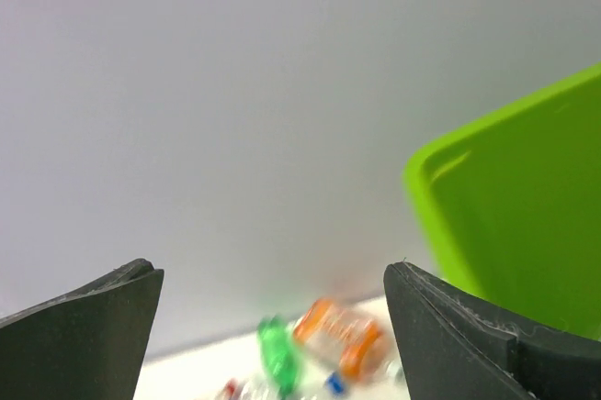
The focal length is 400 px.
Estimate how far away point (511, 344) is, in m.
0.072
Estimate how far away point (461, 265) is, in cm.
26.9
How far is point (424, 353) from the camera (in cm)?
11.3
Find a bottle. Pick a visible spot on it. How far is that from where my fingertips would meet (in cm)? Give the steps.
Where the fingertips would meet: at (271, 268), depth: about 14.9 cm
Bottle: at (343, 335), depth: about 66.6 cm
Forward = object depth - fingertip depth = 66.6 - 14.9 = 51.7 cm
Right of the fingertips: about 11.0 cm
Down from the fingertips: about 17.5 cm
Straight-line distance = sqrt(forward^2 + right^2 + down^2) = sqrt(51.7^2 + 11.0^2 + 17.5^2) = 55.7 cm
